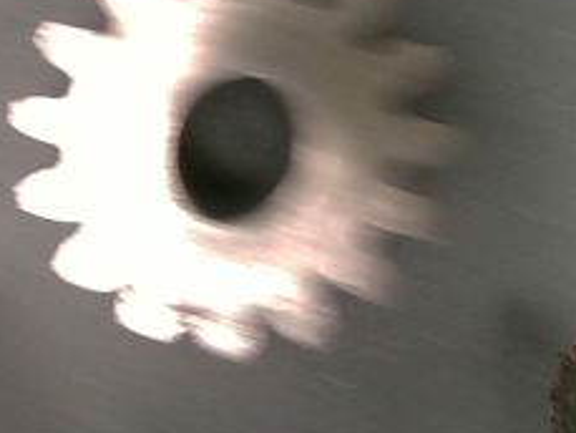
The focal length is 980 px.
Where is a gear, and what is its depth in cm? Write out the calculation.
Location: (262, 16)
Edges: (67, 94), (417, 195)
Span in pixels = sqrt((417 - 67)^2 + (195 - 94)^2) = 364 px
Physical span: about 3.8 cm
Depth = focal length * physical span / span in pixels = 980 * 3.8 / 364 = 10.2 cm
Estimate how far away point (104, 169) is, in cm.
10.2
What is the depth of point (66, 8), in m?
0.117
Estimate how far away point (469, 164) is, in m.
0.117
